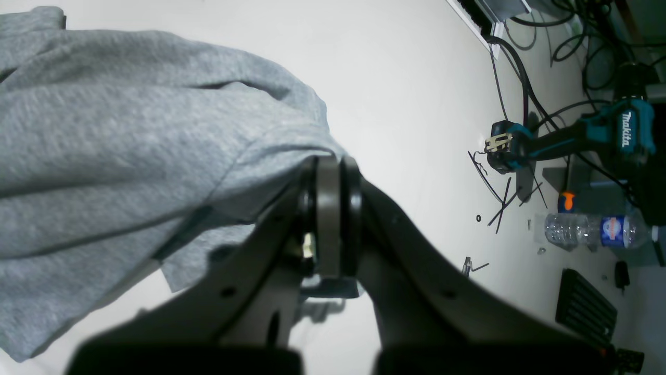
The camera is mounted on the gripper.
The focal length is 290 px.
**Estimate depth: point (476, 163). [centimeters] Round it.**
45 centimeters

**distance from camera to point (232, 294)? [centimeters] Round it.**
6 centimeters

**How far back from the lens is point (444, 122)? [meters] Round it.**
0.41 meters

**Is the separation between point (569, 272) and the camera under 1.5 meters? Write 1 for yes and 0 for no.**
1

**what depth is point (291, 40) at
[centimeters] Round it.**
28 centimeters

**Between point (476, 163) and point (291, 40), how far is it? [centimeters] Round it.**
34 centimeters

